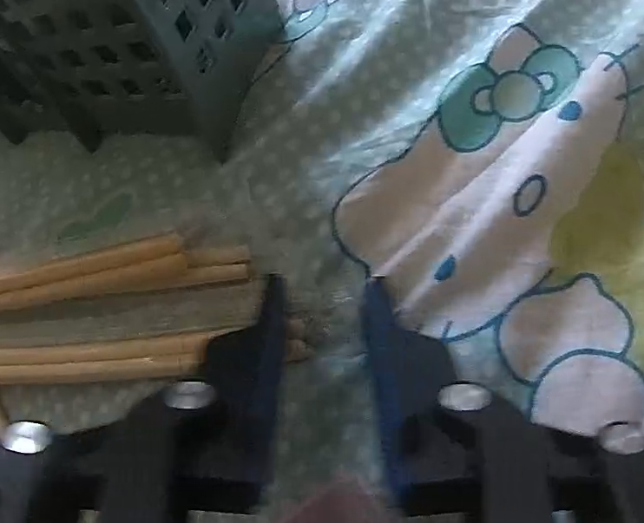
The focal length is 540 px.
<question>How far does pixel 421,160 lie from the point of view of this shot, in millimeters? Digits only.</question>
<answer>136</answer>
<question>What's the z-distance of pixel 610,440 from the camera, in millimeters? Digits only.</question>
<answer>71</answer>
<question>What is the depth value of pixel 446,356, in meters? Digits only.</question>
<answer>0.10</answer>
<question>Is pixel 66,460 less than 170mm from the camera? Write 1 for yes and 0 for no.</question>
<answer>1</answer>
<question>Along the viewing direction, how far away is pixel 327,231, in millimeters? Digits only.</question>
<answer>135</answer>
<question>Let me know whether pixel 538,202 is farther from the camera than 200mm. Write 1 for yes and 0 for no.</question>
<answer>0</answer>
